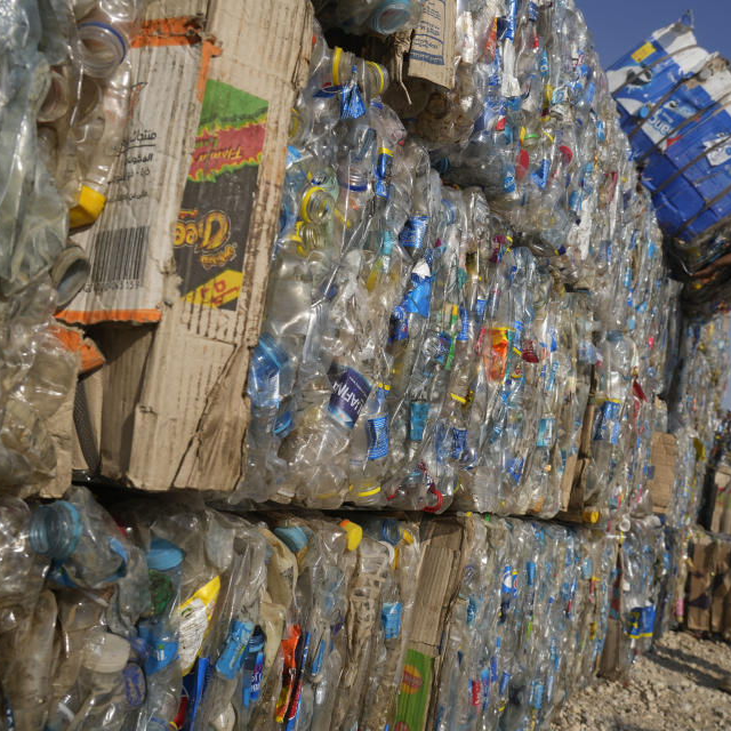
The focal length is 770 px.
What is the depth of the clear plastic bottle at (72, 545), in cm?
73.6
